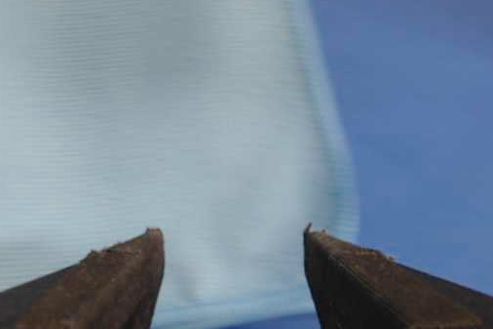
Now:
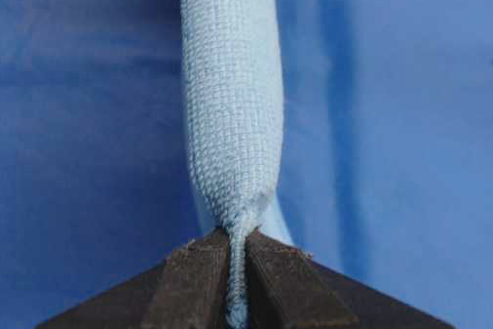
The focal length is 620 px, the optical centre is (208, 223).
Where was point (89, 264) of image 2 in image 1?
out of view
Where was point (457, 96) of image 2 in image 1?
out of view
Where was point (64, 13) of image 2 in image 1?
out of view
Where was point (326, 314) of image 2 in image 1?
on the gripper
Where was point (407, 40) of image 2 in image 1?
out of view
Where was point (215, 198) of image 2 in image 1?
moved
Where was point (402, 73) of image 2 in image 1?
out of view
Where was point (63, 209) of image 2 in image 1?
out of view
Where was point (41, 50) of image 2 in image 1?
out of view
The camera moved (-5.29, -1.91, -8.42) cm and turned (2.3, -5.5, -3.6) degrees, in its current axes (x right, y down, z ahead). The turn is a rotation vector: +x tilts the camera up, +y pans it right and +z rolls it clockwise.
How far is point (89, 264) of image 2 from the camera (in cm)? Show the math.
Match in image 1: out of view, so can't triangulate
Depth ≈ 30.5 cm
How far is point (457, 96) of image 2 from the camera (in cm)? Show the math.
Match in image 1: out of view, so can't triangulate
Depth ≈ 33.3 cm
